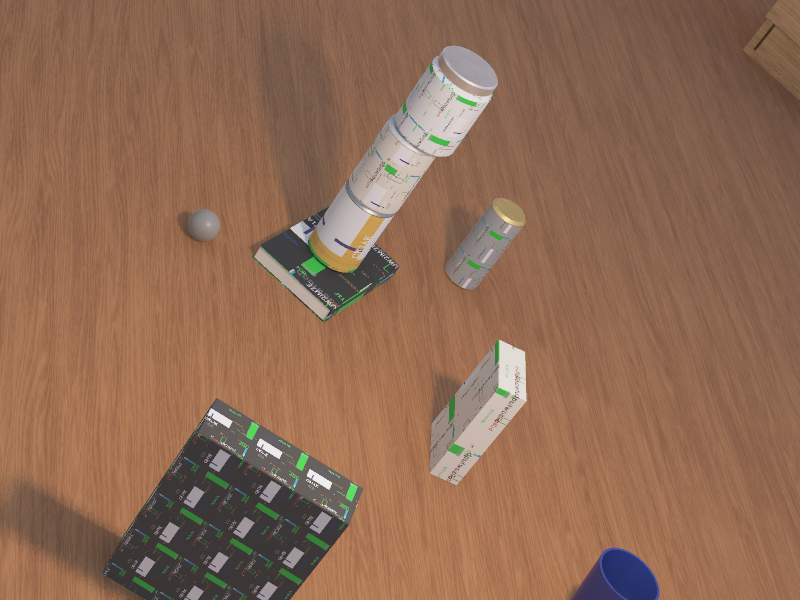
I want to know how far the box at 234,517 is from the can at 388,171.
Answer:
~0.6 m
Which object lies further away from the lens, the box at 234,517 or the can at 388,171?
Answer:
the can
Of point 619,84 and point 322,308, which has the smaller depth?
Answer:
point 322,308
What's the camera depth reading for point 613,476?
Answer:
~2.3 m
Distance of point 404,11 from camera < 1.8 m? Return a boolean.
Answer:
false
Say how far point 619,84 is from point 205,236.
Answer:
~1.2 m
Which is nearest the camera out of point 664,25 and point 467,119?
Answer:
point 467,119
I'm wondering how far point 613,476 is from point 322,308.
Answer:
~0.4 m
